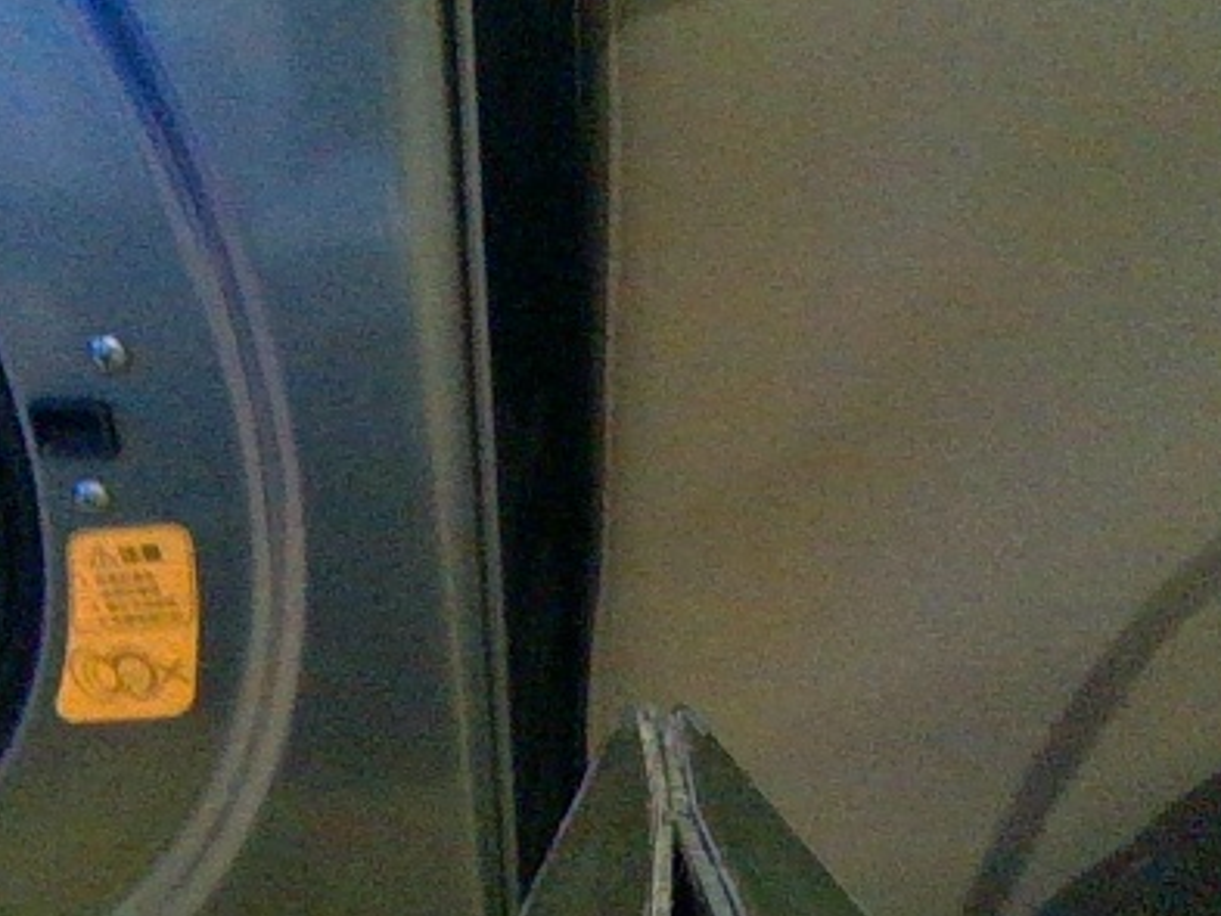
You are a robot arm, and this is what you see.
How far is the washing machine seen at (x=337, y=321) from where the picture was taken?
25.2 cm
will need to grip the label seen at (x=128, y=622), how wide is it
3.5 cm
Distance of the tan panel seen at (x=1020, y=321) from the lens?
26.3 cm
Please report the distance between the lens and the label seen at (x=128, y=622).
30.5 cm
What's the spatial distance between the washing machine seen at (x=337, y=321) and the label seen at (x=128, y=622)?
10.5 cm
